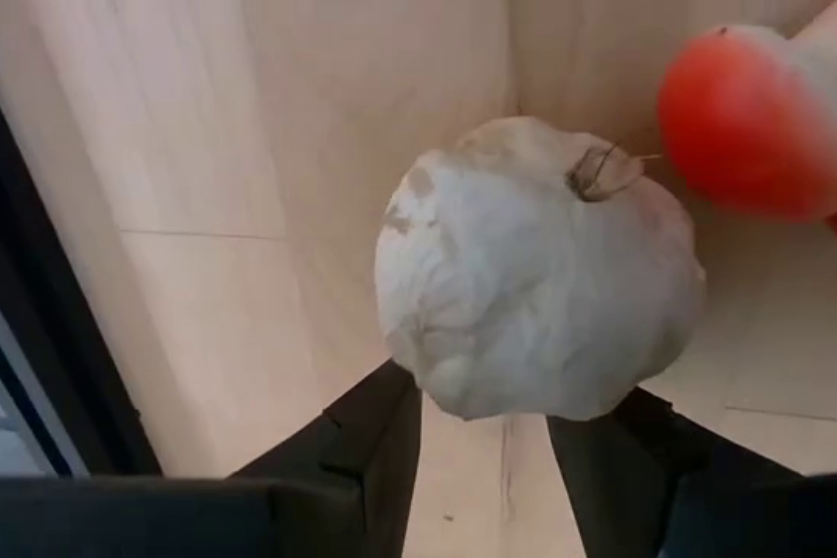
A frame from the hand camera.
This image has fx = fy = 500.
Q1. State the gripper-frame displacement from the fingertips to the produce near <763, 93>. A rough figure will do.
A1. Move 3 centimetres to the right, 6 centimetres up and 3 centimetres back.

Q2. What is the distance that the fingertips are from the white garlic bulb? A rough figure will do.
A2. The fingertips are 5 centimetres from the white garlic bulb.

